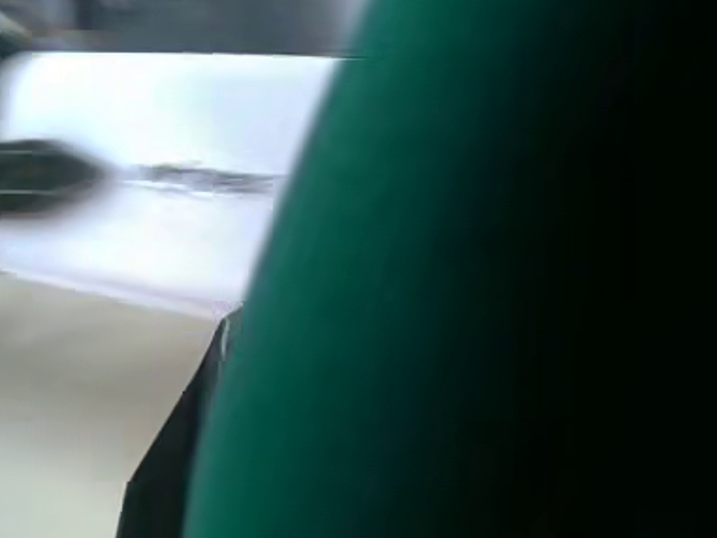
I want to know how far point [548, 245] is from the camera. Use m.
about 0.063 meters
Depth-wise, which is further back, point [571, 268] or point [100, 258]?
point [100, 258]
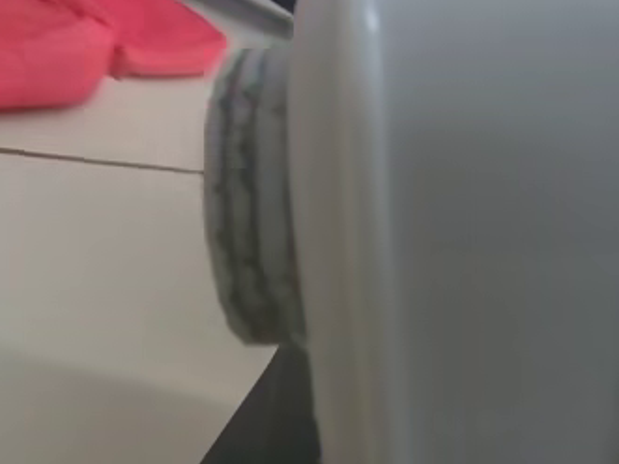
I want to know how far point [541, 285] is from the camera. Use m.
about 0.050 meters
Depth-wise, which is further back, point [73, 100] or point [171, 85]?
point [171, 85]
